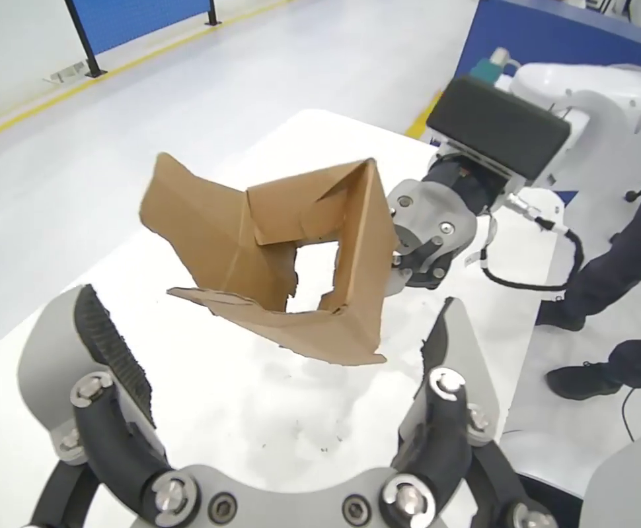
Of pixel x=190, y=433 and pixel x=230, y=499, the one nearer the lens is pixel x=230, y=499.
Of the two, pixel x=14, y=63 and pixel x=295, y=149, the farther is pixel x=14, y=63.
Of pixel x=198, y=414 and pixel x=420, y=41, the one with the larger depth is pixel x=420, y=41.
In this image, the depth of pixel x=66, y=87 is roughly 222.3 cm.
